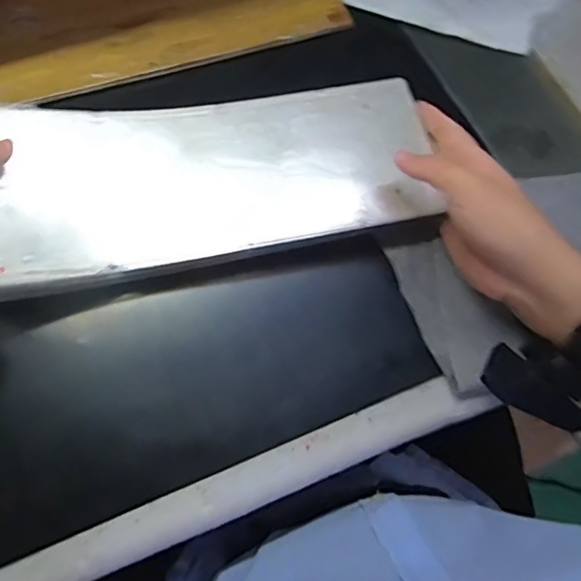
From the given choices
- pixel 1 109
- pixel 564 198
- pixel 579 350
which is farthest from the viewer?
pixel 564 198

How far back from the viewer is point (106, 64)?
18.19 inches

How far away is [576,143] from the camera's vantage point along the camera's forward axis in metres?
0.55

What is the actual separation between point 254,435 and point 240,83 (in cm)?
29.3

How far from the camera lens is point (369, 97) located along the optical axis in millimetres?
462

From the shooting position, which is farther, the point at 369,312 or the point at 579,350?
the point at 369,312

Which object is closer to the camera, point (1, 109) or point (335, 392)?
point (1, 109)

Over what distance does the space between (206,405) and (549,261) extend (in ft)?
0.82

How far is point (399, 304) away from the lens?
1.522 feet

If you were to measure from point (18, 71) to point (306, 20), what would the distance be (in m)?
0.29

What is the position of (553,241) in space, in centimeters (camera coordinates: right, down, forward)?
(16.8, -3.8, 40.1)

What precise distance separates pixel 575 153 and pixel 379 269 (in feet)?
0.76

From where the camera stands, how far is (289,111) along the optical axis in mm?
446

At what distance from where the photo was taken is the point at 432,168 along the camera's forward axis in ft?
1.31

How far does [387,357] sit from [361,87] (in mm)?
218

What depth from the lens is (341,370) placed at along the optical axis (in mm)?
447

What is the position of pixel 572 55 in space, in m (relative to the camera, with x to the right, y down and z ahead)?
(0.278, -0.239, 0.572)

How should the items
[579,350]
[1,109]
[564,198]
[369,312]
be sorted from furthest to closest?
[564,198]
[369,312]
[579,350]
[1,109]

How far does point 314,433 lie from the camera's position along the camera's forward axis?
16.78 inches

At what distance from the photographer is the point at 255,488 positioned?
1.336 ft

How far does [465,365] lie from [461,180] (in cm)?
13.9

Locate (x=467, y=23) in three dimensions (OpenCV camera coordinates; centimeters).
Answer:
(18.2, -27.8, 56.8)
